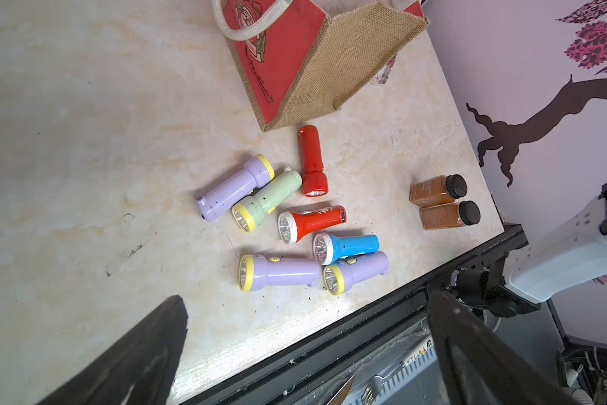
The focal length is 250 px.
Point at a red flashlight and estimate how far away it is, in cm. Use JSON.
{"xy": [313, 177], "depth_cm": 43.6}
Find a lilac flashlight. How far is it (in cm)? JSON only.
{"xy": [354, 269], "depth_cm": 42.2}
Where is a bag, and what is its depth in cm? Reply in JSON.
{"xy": [308, 50], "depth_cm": 30.3}
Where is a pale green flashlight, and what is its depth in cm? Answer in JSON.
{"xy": [250, 210], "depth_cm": 37.0}
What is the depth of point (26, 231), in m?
0.298
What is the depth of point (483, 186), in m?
0.694
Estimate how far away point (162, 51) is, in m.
0.424
